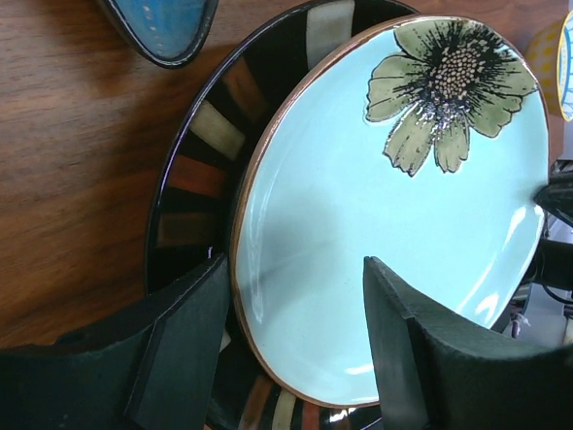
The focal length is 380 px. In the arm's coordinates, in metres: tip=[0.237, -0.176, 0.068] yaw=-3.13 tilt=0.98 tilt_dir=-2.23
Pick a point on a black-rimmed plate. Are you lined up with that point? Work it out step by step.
Black-rimmed plate: at (209, 148)
Going straight down, the gripper lands at: (277, 256)
Offset right in the image: about -0.028 m
Offset up in the image: about 0.044 m
Image right, in the arm's axes = (cos(yaw), sin(yaw)) = (cos(-3.13), sin(-3.13)) = (-1.000, -0.012)
Image up, in the arm's axes = (-sin(yaw), cos(yaw)) = (0.012, -1.000)
Move = offset right * image right + offset up * image up = -0.028 * (-1.000, -0.012) + 0.044 * (0.012, -1.000) = (0.029, -0.044) m
Goal = tip + move = (0.237, -0.176) + (0.029, -0.044) = (0.266, -0.220) m
Distance to move = sqrt(0.029^2 + (-0.044)^2) = 0.053 m
Lined up (within 0.02 m)? 0.053 >= 0.02, so no
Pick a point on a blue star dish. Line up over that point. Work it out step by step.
Blue star dish: at (160, 3)
Going straight down, the gripper lands at: (277, 256)
Offset right in the image: about -0.036 m
Offset up in the image: about 0.095 m
Image right, in the arm's axes = (cos(yaw), sin(yaw)) = (cos(-3.13), sin(-3.13)) = (-1.000, -0.012)
Image up, in the arm's axes = (-sin(yaw), cos(yaw)) = (0.012, -1.000)
Move = offset right * image right + offset up * image up = -0.036 * (-1.000, -0.012) + 0.095 * (0.012, -1.000) = (0.037, -0.095) m
Goal = tip + move = (0.237, -0.176) + (0.037, -0.095) = (0.274, -0.271) m
Distance to move = sqrt(0.037^2 + (-0.095)^2) = 0.102 m
Lined up already (within 0.02 m)? 0.102 >= 0.02, so no
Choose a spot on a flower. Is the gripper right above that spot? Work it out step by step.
Flower: at (416, 139)
Going straight down, the gripper lands at: (277, 256)
Offset right in the image: about 0.075 m
Offset up in the image: about 0.049 m
Image right, in the arm's axes = (cos(yaw), sin(yaw)) = (cos(-3.13), sin(-3.13)) = (-1.000, -0.012)
Image up, in the arm's axes = (-sin(yaw), cos(yaw)) = (0.012, -1.000)
Move = offset right * image right + offset up * image up = 0.075 * (-1.000, -0.012) + 0.049 * (0.012, -1.000) = (-0.074, -0.050) m
Goal = tip + move = (0.237, -0.176) + (-0.074, -0.050) = (0.163, -0.226) m
Distance to move = sqrt((-0.074)^2 + (-0.050)^2) = 0.089 m
Lined up (within 0.02 m)? 0.089 >= 0.02, so no
